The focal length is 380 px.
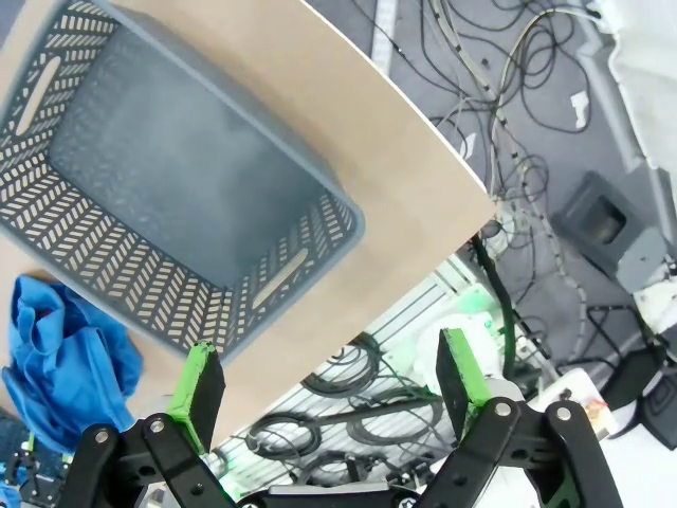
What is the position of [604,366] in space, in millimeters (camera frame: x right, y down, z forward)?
(1773, 672, 2065)

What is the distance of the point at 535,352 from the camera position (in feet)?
2.630

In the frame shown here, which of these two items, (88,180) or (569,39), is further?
(569,39)

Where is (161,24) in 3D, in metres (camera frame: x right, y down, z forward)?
(-0.167, -0.228, 0.285)

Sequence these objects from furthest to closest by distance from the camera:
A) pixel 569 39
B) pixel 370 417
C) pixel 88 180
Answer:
pixel 569 39 → pixel 370 417 → pixel 88 180

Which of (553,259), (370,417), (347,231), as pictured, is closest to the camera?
(347,231)

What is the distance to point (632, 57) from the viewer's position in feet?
3.145

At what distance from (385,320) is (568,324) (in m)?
1.684

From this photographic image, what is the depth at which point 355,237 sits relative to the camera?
0.944 ft

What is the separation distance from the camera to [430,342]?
2.374 ft

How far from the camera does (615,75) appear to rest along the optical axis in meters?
1.108

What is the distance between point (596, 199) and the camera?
55.15 inches

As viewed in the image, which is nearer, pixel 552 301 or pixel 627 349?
pixel 552 301

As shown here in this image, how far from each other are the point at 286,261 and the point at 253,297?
0.168 ft

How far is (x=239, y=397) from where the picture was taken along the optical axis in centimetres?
56.1

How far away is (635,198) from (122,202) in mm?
2084

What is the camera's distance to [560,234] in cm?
154.8

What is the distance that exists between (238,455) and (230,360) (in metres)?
0.700

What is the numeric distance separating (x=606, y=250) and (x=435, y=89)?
2.951 ft

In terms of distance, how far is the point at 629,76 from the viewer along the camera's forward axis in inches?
40.61

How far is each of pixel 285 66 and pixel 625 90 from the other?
5.039ft

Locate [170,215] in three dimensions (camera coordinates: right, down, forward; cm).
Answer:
(-18.4, -5.5, 39.4)

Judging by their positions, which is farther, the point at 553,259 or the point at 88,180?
the point at 553,259
